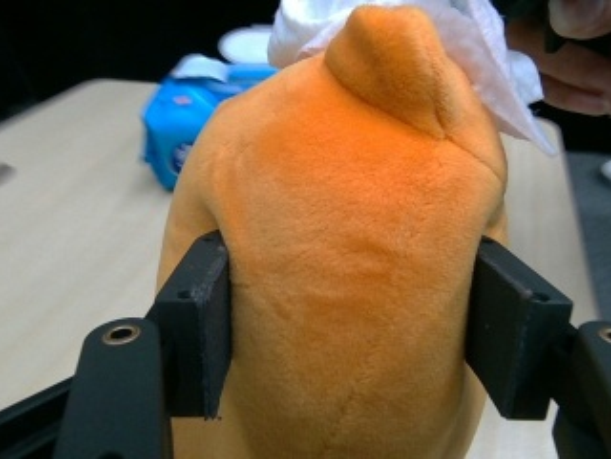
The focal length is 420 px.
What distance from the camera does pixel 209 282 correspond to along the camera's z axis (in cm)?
7.1

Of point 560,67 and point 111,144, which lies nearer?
point 560,67

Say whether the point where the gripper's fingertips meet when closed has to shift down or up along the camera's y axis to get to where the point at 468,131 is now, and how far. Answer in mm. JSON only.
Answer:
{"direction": "up", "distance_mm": 27}

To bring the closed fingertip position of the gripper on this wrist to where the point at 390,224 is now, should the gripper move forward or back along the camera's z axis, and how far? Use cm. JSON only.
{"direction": "back", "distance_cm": 3.6}

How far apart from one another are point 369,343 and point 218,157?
50 mm

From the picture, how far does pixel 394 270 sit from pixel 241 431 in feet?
0.151

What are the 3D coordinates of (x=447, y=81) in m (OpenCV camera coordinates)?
(0.028, -0.029, 0.082)

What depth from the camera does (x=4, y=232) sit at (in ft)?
1.081

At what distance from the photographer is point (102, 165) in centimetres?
40.2

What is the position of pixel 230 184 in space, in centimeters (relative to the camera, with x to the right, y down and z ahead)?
(-1.6, -1.0, 8.8)

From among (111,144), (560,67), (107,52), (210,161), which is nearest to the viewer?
(210,161)

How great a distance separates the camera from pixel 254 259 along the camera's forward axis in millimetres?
81

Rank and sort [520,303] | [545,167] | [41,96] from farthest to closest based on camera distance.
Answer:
[41,96]
[545,167]
[520,303]

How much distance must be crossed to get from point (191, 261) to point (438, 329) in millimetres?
47

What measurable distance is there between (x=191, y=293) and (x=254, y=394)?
2.7 cm

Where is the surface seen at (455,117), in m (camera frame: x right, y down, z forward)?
(0.030, -0.022, 0.082)

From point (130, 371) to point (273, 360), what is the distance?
0.098ft

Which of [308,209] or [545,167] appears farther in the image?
[545,167]

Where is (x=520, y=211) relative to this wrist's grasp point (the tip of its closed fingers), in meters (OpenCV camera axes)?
(0.154, -0.021, 0.200)

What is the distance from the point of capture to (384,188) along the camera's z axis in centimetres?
7.9

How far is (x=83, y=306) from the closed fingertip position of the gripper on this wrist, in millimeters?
218

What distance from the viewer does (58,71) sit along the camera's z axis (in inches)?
49.73

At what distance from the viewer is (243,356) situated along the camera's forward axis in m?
0.082

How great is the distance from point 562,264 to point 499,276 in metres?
0.236

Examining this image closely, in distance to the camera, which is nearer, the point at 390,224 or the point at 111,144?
the point at 390,224

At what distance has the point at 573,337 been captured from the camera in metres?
0.067

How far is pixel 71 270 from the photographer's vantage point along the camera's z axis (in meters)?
0.290
